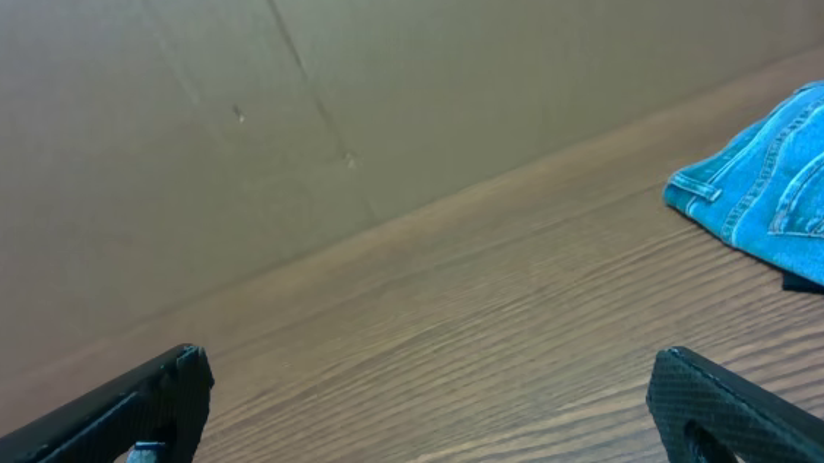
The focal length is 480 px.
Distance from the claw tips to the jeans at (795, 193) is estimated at 33.8 cm.
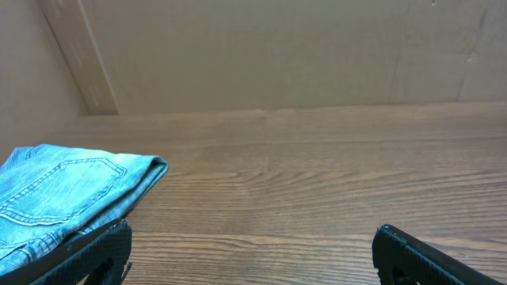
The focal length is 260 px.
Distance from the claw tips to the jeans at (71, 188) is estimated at 36.6 cm.
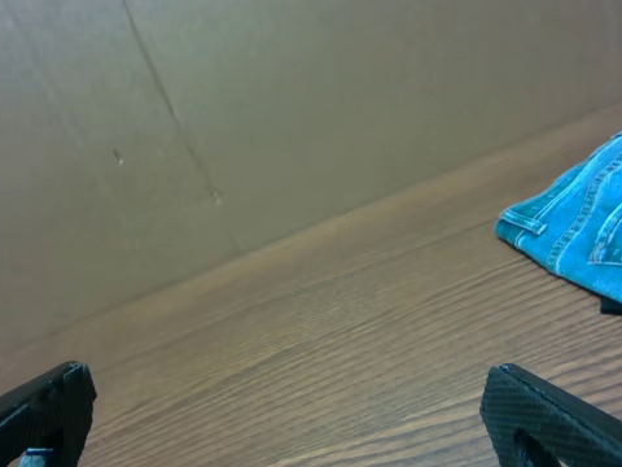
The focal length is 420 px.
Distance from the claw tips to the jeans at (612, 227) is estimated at 34.0 cm.
